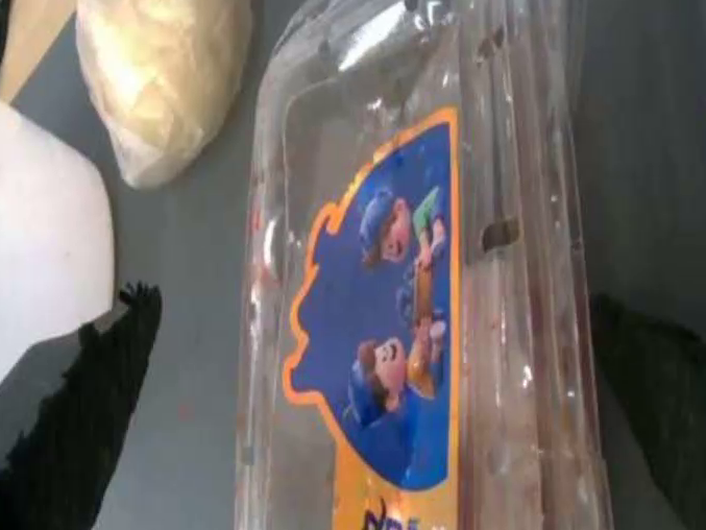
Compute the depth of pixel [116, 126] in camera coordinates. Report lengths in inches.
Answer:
9.3 in
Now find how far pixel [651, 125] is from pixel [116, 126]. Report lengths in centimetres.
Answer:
21.4 cm
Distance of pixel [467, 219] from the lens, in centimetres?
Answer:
11.1 cm
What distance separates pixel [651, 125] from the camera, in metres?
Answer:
0.127 m
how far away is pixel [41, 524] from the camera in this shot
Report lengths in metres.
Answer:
0.073 m
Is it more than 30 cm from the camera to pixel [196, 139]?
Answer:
no
